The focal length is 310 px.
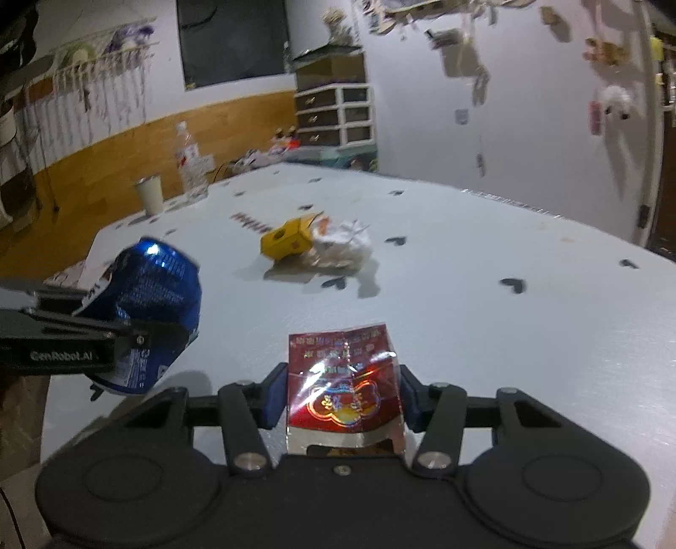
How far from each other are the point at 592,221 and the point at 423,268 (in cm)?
83.0

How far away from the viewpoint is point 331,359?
0.444 feet

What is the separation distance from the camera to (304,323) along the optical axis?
27.0 centimetres

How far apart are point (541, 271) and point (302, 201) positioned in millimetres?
458

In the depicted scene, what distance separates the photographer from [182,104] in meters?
1.220

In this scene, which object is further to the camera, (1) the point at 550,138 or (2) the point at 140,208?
(2) the point at 140,208

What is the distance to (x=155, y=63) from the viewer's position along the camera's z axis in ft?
3.374

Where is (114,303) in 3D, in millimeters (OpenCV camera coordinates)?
(-142, 6, 154)

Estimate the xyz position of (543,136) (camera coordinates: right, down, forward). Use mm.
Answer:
(623, -496, 759)

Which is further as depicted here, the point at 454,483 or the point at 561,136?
the point at 561,136

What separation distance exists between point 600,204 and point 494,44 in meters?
0.619

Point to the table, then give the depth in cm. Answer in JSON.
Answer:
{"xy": [486, 304], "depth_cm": 26.0}

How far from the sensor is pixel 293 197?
632 mm

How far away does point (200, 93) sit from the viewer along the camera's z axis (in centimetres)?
125.4

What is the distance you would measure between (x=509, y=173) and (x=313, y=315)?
0.980 meters

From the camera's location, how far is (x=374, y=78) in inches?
46.46

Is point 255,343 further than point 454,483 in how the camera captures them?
Yes

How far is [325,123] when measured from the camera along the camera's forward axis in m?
1.253

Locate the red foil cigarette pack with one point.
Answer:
(344, 384)
